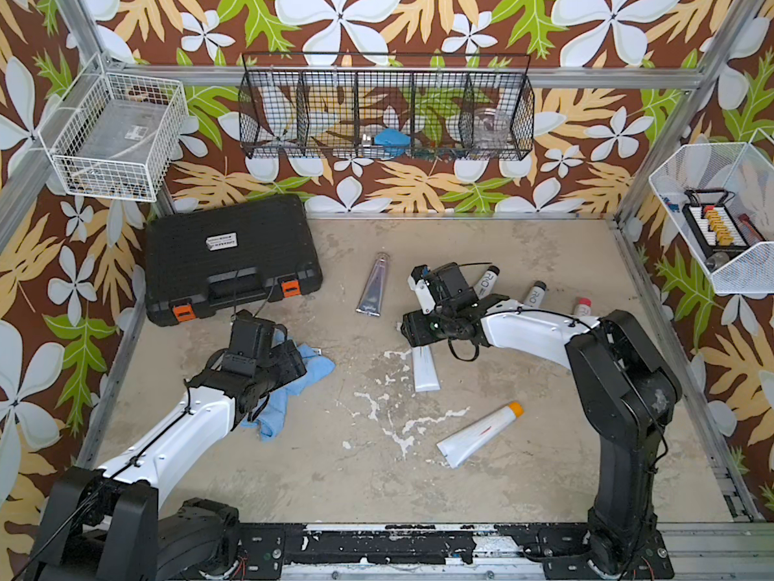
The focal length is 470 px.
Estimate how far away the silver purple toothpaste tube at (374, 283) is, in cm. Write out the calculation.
Endpoints: (367, 315), (380, 251)
Actual size ≈ 15.8 cm
Apparent size = √((380 − 367)² + (315 − 251)²) = 65 px
Distance from the camera = focal length × actual size ÷ apparent size = 470 × 15.8 ÷ 65 = 114.2 cm
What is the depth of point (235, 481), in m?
0.832
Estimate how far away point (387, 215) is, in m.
1.276
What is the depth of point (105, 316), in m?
0.994
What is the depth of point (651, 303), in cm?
111.9
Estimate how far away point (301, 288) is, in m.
1.048
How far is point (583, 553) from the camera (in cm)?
75.4
